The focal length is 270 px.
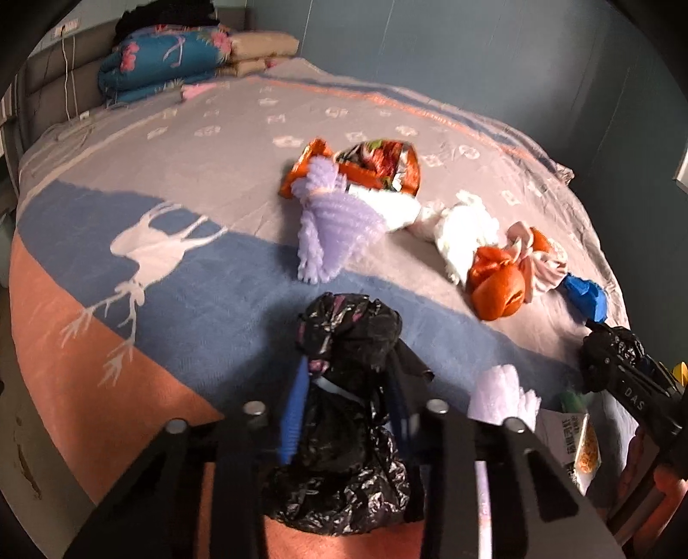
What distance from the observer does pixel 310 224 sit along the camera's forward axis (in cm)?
17.7

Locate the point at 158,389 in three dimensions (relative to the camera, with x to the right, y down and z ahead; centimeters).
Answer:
(-9.5, 5.0, 10.4)

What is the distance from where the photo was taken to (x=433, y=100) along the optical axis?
65.9cm

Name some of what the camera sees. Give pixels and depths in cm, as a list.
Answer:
- black trash bag (344, 422): 10.4 cm
- bed (181, 163): 27.6 cm
- orange snack wrapper (379, 163): 22.8 cm

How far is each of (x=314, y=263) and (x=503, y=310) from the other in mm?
142

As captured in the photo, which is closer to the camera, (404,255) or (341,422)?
(341,422)

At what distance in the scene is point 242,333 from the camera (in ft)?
0.48

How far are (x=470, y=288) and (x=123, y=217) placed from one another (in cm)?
33.0

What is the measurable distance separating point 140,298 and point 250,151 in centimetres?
27.2

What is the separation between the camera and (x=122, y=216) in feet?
0.61

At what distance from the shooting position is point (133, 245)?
0.16 metres

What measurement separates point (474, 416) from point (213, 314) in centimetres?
15.4

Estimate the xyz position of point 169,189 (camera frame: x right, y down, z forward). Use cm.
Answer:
(-19.5, -11.5, 23.2)

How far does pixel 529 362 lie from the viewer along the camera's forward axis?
16.9 cm

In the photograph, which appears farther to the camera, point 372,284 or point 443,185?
point 443,185

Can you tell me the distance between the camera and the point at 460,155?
0.42 metres

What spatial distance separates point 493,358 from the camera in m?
0.17

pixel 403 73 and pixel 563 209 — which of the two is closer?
pixel 563 209
